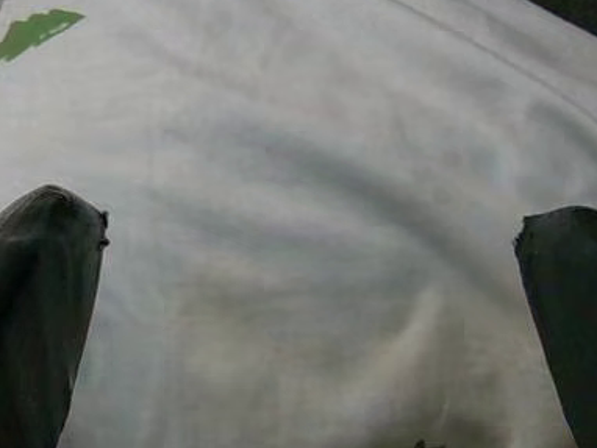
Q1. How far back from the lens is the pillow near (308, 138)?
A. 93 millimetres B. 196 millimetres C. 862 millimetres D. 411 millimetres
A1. B

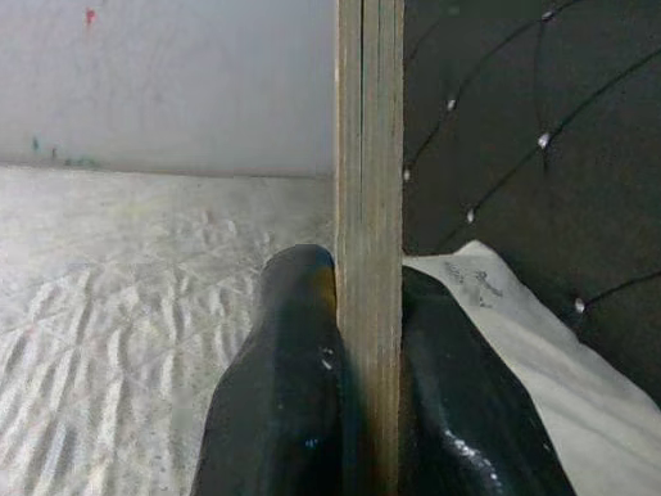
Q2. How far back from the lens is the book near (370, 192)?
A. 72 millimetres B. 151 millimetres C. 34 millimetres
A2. A

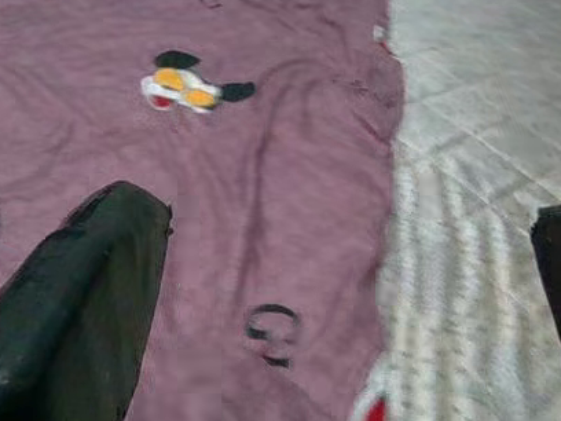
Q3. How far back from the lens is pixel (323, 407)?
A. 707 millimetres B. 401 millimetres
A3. B

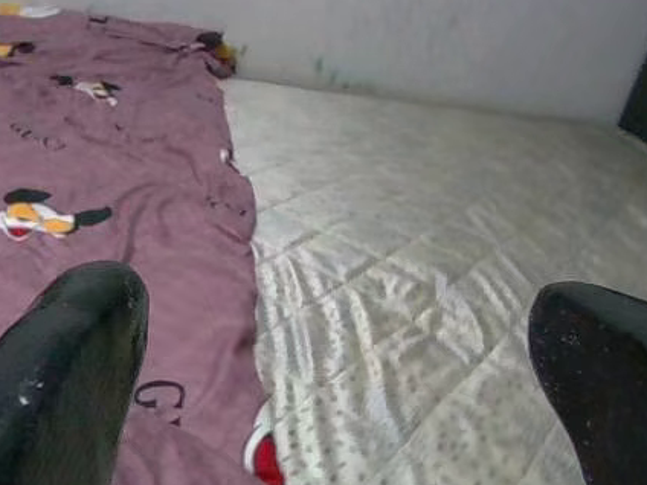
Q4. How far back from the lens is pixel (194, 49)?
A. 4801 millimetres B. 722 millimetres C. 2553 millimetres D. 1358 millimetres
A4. D

